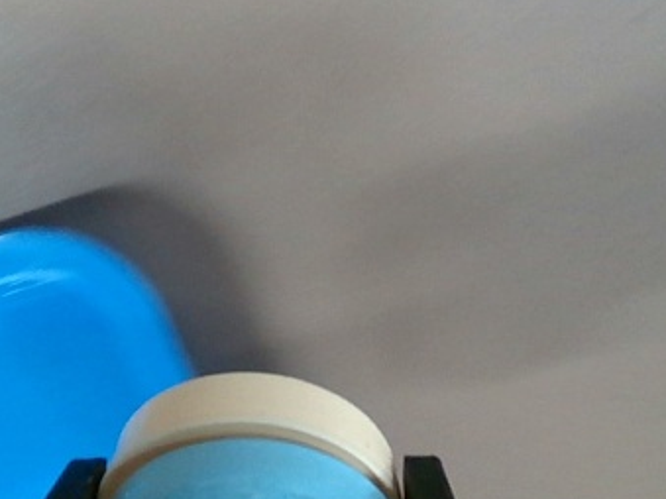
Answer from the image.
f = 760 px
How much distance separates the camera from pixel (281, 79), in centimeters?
about 22.1 cm
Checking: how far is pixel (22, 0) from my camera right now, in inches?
about 8.4 in
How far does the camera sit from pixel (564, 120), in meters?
about 0.224 m
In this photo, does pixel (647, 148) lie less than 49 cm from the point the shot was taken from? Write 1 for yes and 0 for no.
1
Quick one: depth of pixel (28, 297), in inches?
about 9.5 in
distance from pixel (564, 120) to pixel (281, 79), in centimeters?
about 8.4 cm
